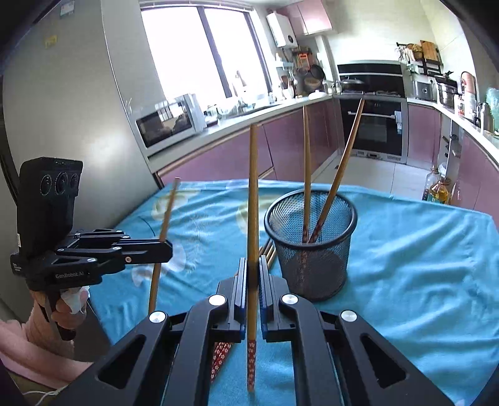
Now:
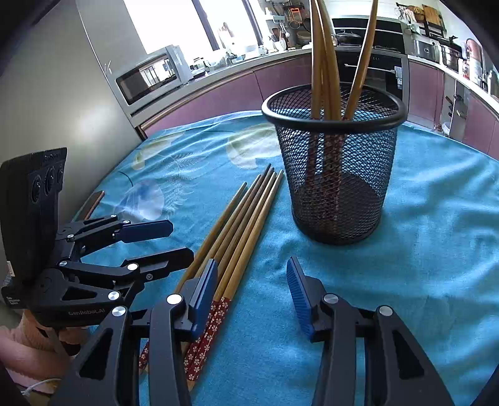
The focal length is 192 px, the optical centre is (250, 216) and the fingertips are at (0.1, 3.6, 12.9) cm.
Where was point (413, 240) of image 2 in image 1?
[367, 299]
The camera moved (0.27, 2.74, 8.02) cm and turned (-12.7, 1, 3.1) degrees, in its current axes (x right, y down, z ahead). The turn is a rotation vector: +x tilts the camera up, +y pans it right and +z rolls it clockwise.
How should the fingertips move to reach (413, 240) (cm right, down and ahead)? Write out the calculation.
Match in image 1: (367, 299)
Lens distortion: too large to triangulate
Depth by eye: about 11.2 cm
Right of the camera: about 13.2 cm
Down from the camera: about 2.0 cm
From the fingertips = (right, down, depth) - fingertips = (13.2, 2.0, 11.2) - (0.1, 3.6, 12.9) = (13.1, -1.6, -1.7) cm
Is that point where the fingertips would close? no
